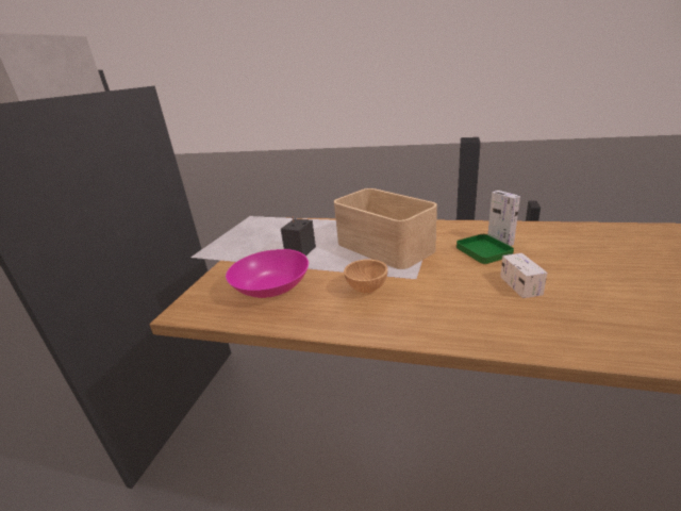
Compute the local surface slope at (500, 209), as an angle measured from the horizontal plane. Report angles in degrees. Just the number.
90

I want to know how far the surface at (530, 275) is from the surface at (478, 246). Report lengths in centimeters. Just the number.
23.7

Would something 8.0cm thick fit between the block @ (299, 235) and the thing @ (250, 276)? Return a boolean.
false

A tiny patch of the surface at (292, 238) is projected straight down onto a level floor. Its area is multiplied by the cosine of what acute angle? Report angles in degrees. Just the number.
90

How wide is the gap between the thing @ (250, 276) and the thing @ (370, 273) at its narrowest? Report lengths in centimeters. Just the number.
8.0

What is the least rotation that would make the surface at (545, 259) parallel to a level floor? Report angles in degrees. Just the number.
0

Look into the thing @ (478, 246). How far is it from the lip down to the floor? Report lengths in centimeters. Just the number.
1.6

